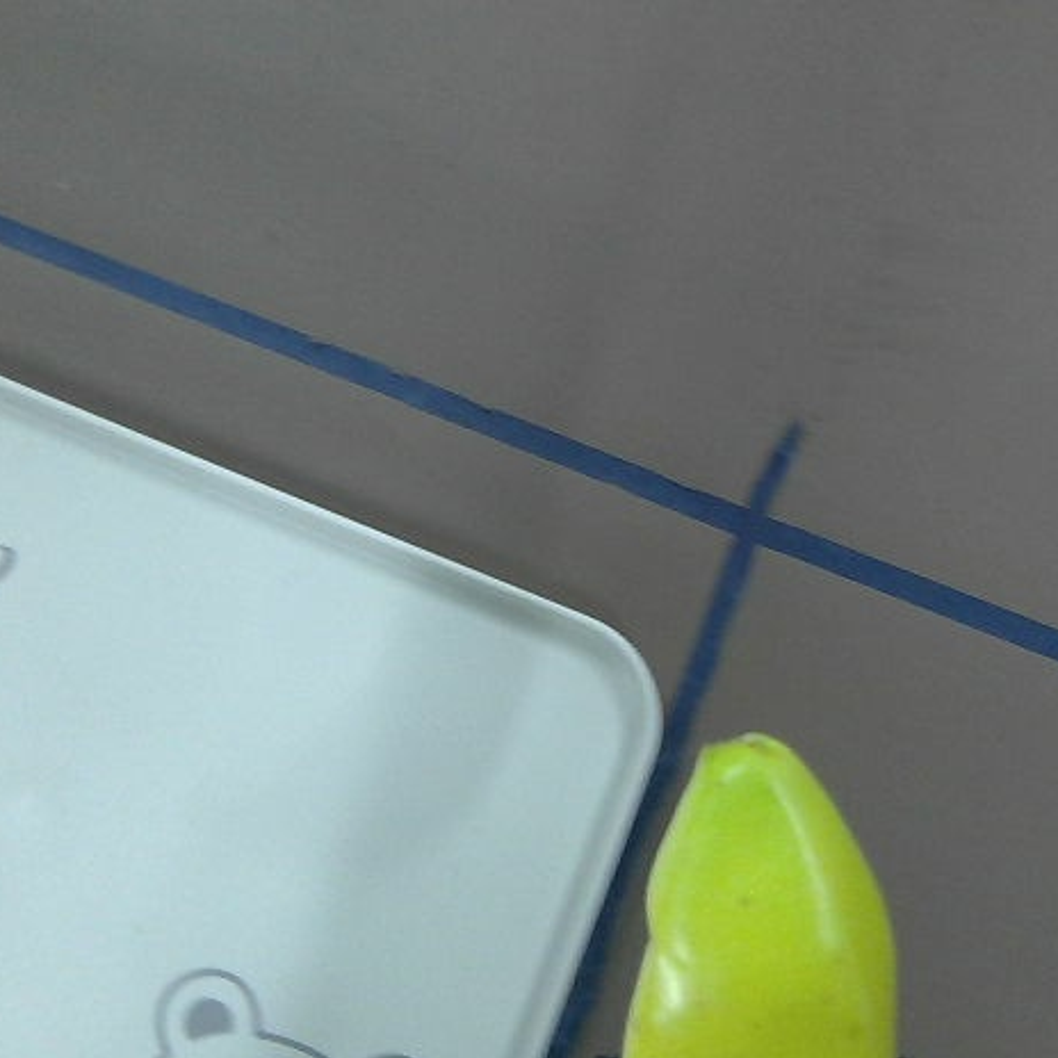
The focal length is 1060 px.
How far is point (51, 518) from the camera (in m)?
0.377
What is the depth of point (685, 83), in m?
0.385
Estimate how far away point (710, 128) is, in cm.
38.2
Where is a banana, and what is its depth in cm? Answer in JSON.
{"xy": [764, 981], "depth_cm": 14.5}
